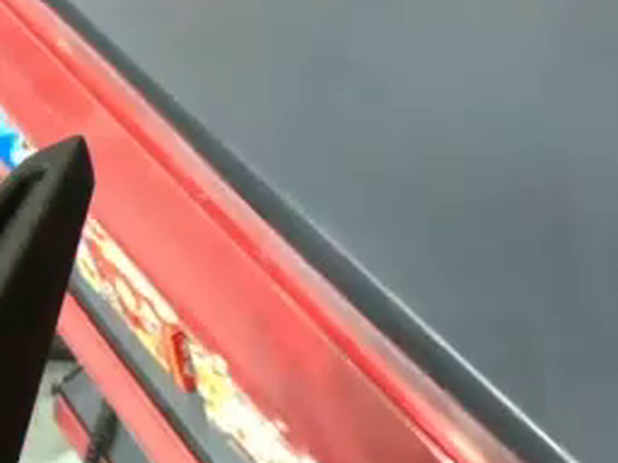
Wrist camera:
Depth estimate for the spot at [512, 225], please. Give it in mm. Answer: 170
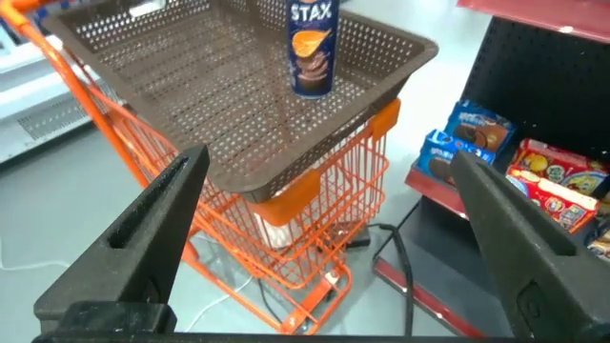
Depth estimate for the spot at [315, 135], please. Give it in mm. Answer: 321
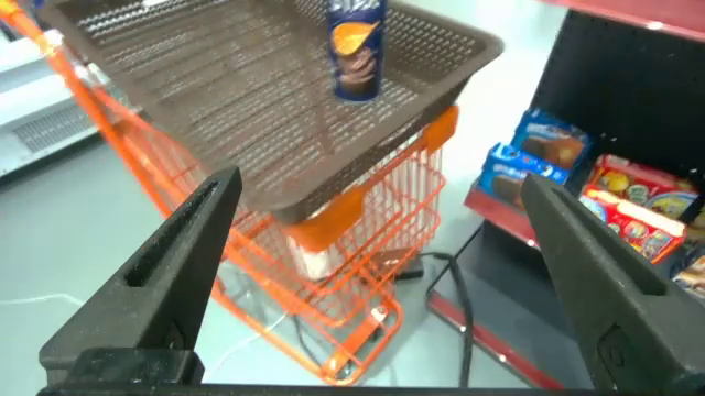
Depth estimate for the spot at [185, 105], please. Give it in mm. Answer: 479
